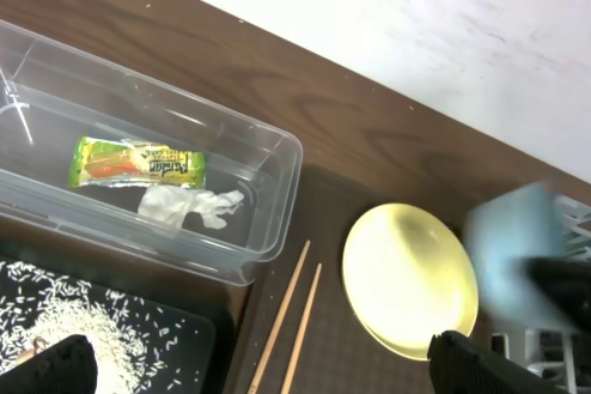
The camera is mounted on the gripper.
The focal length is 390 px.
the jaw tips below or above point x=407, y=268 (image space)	below
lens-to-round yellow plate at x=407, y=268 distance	48.0 centimetres
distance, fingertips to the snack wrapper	35.4 centimetres
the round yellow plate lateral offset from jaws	right 18.2 centimetres
